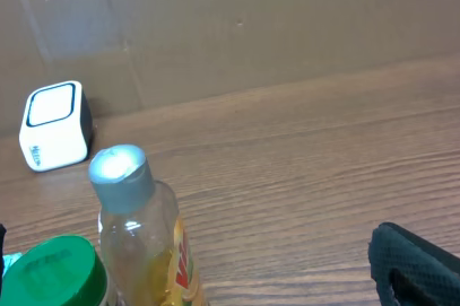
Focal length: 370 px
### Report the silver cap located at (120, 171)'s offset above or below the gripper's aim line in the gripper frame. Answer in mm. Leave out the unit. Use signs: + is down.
35

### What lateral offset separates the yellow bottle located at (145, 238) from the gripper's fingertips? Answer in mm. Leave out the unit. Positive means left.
27

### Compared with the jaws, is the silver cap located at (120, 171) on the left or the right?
left

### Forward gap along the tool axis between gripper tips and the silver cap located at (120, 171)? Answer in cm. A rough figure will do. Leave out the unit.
8

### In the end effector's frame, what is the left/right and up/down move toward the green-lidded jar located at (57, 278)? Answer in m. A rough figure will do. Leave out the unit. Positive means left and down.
0.09, 0.13

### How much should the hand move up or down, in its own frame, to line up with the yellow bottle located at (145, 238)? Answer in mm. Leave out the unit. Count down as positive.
73

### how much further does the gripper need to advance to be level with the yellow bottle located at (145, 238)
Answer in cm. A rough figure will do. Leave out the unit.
7

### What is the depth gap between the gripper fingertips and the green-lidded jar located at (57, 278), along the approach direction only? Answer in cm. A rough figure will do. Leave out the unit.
9

